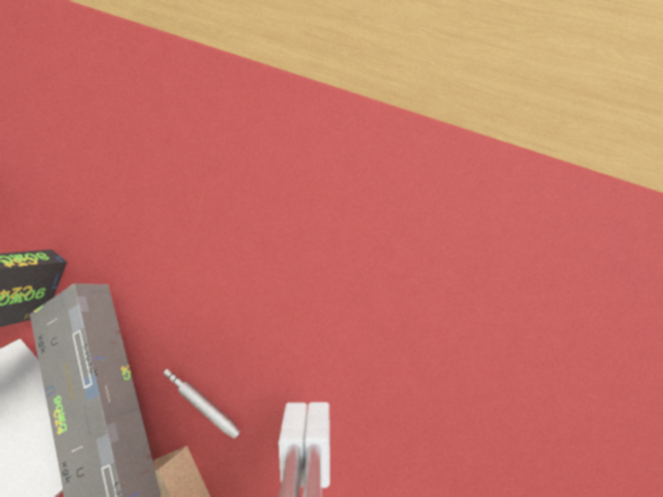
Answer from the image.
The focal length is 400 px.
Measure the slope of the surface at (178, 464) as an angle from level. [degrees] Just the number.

90

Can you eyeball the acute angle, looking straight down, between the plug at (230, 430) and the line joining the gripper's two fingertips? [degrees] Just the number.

33

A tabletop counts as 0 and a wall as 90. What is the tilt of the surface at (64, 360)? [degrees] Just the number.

12

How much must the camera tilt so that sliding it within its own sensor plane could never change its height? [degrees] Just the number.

19

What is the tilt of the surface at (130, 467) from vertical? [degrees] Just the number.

0

